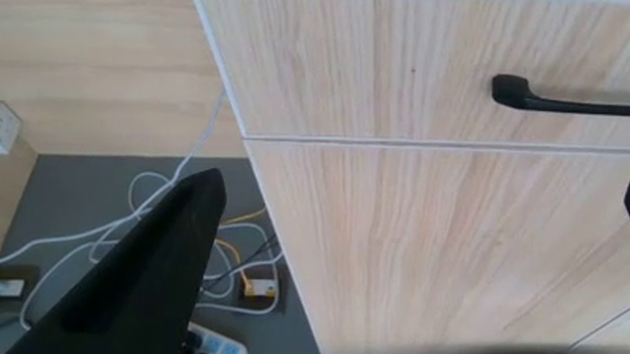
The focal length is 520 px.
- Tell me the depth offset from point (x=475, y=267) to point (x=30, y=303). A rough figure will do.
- 56 cm.
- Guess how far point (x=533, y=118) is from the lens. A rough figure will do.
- 33 cm.
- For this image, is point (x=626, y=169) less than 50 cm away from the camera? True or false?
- True.
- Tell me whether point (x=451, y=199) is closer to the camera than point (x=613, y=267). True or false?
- True.
